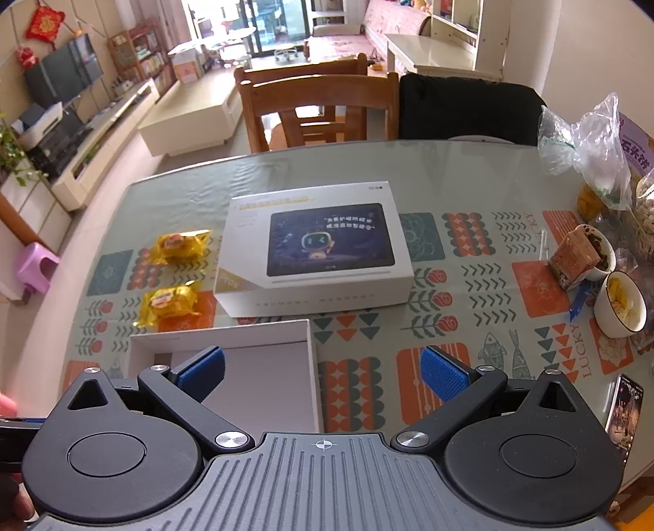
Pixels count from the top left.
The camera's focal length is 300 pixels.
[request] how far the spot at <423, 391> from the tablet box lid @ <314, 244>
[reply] 9.1 in
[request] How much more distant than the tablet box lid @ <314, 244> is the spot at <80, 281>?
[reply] 43.9 in
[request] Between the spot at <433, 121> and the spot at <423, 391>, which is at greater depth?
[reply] The spot at <433, 121>
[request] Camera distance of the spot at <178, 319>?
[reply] 17.1 in
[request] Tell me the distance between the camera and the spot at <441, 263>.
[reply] 17.5 in
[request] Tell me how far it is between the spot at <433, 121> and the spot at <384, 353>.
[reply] 23.6 in
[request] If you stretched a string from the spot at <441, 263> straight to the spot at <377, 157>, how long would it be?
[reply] 11.1 in
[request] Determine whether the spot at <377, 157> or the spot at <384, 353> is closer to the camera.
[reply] The spot at <384, 353>
